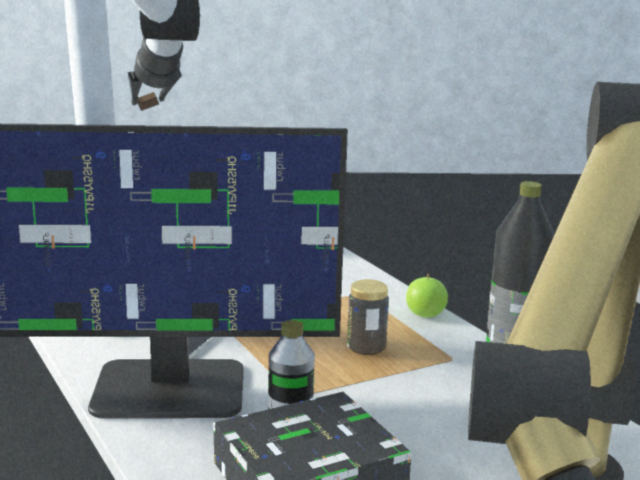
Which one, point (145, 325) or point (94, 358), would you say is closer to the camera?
point (145, 325)

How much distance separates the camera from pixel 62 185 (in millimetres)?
1277

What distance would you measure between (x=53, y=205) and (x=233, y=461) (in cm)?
43.8

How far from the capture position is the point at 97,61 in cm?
141.3

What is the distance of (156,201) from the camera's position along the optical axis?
129.2cm

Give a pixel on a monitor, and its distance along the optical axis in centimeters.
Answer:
[170, 248], 131.6 centimeters

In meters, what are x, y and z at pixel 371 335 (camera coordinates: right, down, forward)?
(0.083, 0.155, 1.502)

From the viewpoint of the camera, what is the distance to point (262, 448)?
113.9 centimetres

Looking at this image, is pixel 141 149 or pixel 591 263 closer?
pixel 591 263

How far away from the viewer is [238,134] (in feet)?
4.16

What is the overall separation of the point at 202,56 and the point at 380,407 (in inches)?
151.67

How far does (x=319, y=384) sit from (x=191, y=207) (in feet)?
1.13

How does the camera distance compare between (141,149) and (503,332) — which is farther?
(503,332)

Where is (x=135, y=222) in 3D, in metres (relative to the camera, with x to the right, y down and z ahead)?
(-0.259, -0.025, 1.300)

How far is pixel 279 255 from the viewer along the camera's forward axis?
1.33m

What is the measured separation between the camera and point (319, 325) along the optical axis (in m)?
1.37

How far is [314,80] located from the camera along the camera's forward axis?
5.03m

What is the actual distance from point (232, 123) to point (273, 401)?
3.91 meters
